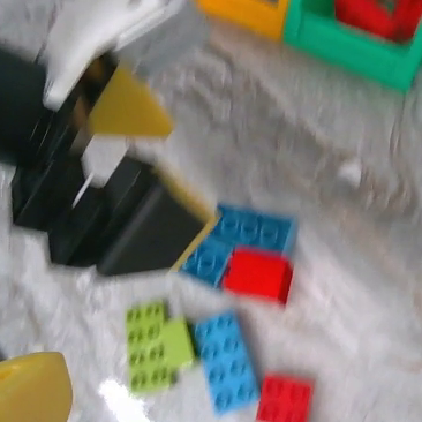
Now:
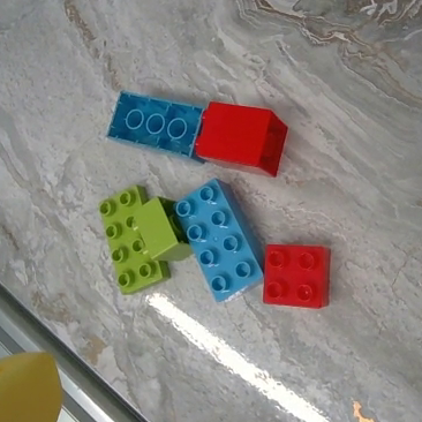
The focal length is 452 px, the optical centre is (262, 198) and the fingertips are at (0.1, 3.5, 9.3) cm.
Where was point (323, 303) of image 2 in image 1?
out of view
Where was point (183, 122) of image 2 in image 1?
[213, 256]
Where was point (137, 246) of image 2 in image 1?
[153, 351]
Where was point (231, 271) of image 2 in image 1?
[232, 391]
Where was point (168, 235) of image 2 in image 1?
[185, 350]
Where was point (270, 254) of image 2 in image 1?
[266, 382]
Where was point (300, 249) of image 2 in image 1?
[291, 383]
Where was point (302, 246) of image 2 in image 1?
[293, 380]
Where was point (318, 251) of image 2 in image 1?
[305, 387]
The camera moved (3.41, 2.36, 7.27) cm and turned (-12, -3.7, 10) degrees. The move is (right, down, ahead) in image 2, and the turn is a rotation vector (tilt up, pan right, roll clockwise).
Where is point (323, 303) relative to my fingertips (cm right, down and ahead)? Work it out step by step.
Match in image 1: out of view, so can't triangulate
Estimated depth ≈ 23.2 cm
Right of the camera = (x − centre x) × depth ÷ focal length = (323 − 262) × 23.2 ÷ 452 = 3.1 cm
Down from the camera = (y − centre y) × depth ÷ focal length = (303 − 198) × 23.2 ÷ 452 = 5.4 cm
From the fingertips = (right, down, depth) − fingertips = (3.1, 5.4, 23.2) − (0.1, 3.5, 9.3) = (3.0, 1.9, 13.9) cm
Would the fingertips close on that exact spot? no
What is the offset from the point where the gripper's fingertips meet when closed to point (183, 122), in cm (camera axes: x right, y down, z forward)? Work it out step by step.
Match in image 1: (213, 256)
Lens distortion: small
Without the rotation = (213, 256) rotated by (12, 3.7, -10) degrees = (245, 166)
Shift in x = 245 − 183 = 62 px
Pixels from centre = 245 − 262 = -17 px
Depth = (focal length × move right − pixels from centre × move ahead) ÷ shift = (452 × 3.41 − (-17) × 7.27) ÷ 62 = (1541.32 − (-123.59)) ÷ 62 = 1664.91 ÷ 62 = 26.9 cm
Right of the camera = (x − centre x) × depth ÷ focal length = (183 − 262) × 26.9 ÷ 452 = -4.7 cm
Down from the camera = (y − centre y) × depth ÷ focal length = (122 − 198) × 26.9 ÷ 452 = -4.5 cm
From the fingertips = (right, down, depth) − fingertips = (-4.7, -4.5, 26.9) − (0.1, 3.5, 9.3) = (-4.8, -8.0, 17.6) cm
Would the fingertips close on that exact spot? no
